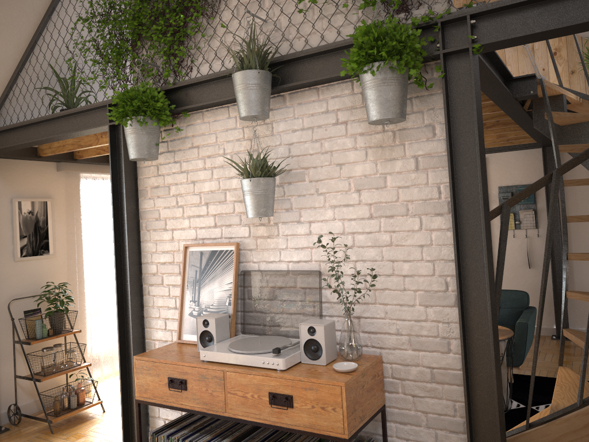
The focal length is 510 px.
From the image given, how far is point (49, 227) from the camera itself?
497 centimetres

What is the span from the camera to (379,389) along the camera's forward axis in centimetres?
243

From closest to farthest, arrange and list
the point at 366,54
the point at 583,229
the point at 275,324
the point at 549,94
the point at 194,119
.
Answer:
1. the point at 366,54
2. the point at 275,324
3. the point at 194,119
4. the point at 549,94
5. the point at 583,229

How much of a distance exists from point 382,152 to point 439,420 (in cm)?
129

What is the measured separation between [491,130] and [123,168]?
11.9 ft

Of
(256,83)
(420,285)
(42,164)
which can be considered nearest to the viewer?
(420,285)

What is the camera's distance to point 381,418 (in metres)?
2.52

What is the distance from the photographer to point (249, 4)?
9.61 ft

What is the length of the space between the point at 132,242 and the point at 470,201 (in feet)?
7.07

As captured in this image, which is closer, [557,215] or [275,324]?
[275,324]

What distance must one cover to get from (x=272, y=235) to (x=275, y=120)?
64 centimetres

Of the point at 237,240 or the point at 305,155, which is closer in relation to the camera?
the point at 305,155

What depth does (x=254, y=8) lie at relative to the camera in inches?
115

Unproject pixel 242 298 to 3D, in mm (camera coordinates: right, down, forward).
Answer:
(-297, 569, 2909)

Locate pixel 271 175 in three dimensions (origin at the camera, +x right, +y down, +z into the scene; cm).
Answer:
(-12, -12, 264)

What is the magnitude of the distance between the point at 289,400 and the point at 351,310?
0.51m

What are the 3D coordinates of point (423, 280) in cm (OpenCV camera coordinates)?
(61, 38, 241)

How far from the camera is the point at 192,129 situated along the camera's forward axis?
3151 millimetres

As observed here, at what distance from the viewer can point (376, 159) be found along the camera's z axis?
2.53 m

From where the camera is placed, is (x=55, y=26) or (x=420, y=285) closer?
(x=420, y=285)

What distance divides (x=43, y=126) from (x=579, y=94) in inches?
165

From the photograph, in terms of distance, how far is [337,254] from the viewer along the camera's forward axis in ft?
8.67

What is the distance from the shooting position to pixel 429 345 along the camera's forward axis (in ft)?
7.85
